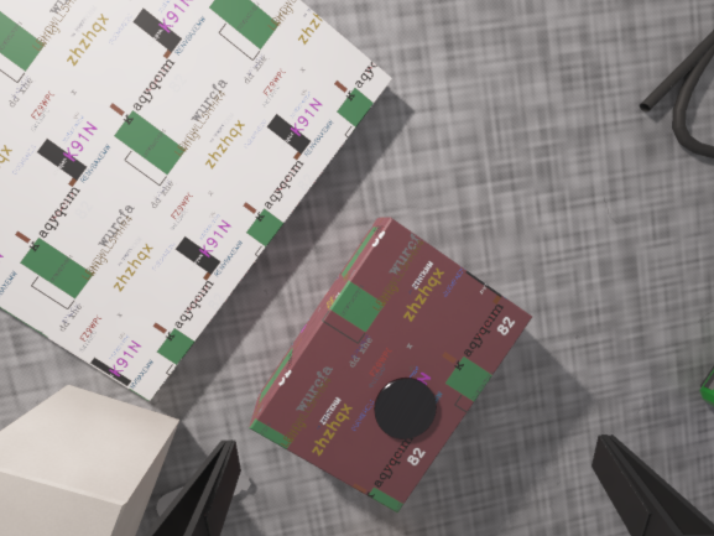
Question: I want the one farther from the camera, the surface at (699, 15) or the book at pixel (142, 149).
A: the book at pixel (142, 149)
B: the surface at (699, 15)
Answer: B

Question: How far does the camera sit from the coin at pixel (405, 407)?
A: 17.3 centimetres
B: 35.5 centimetres
Answer: A

Question: In this picture, how far from the camera is the surface at (478, 374)?
A: 17.7 centimetres
B: 33.5 centimetres
Answer: A

Question: What's the depth to the box at pixel (381, 344)?
A: 11.8 centimetres
B: 36.3 centimetres
C: 17.1 centimetres
D: 24.9 centimetres
Answer: C

Question: Judging from the image, how far is the box at pixel (381, 344) from the book at pixel (142, 149)?
A: 12.1 centimetres
B: 7.2 centimetres
Answer: A

Question: Compare the depth of the surface at (595, 212) and the surface at (416, 365); which is closer to the camera?
A: the surface at (595, 212)
B: the surface at (416, 365)
Answer: B

Question: Tell me the distance between the coin at pixel (405, 407) and the surface at (342, 441). I need it in cm.
Answer: 2.8 centimetres

Question: Please report the distance between the lens and the surface at (642, 454).
A: 4.8 centimetres
B: 22.9 centimetres
C: 10.4 centimetres
Answer: B

